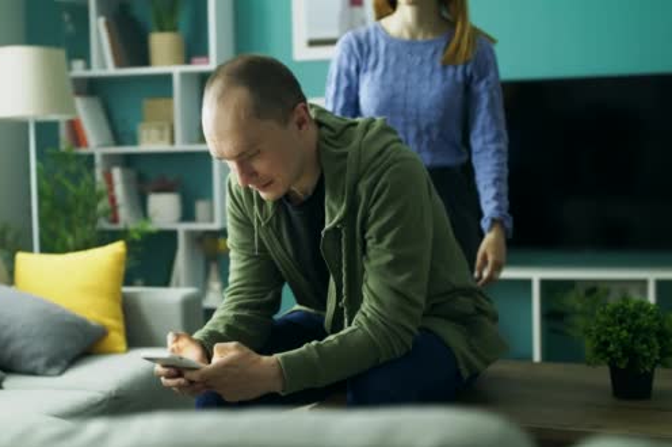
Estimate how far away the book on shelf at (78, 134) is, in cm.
475.8
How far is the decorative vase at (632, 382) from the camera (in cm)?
182.3
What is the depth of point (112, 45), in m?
4.65
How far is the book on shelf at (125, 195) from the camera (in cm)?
470.7
